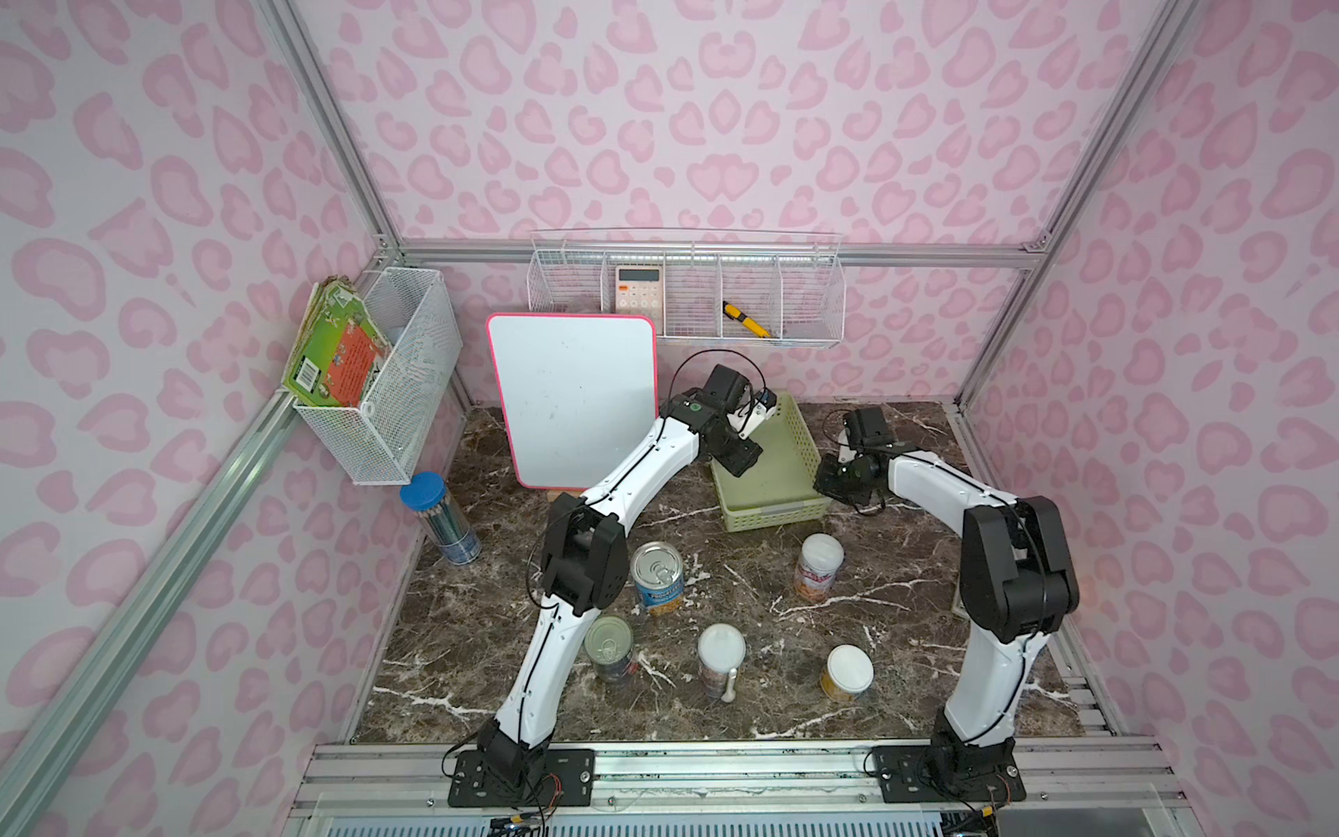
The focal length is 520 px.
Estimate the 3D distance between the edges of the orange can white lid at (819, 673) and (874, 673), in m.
0.08
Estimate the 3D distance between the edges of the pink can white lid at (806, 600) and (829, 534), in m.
0.13
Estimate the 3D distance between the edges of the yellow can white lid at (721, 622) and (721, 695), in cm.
12.5
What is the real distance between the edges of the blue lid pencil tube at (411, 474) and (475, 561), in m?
0.22
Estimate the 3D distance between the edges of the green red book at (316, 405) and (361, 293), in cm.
17.7
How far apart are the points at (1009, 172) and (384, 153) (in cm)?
103.8
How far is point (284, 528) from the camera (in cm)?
73.9
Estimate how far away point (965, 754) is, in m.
0.64
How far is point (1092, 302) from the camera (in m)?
0.89
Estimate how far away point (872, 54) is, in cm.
76.7
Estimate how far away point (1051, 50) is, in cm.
75.9
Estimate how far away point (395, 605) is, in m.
0.97
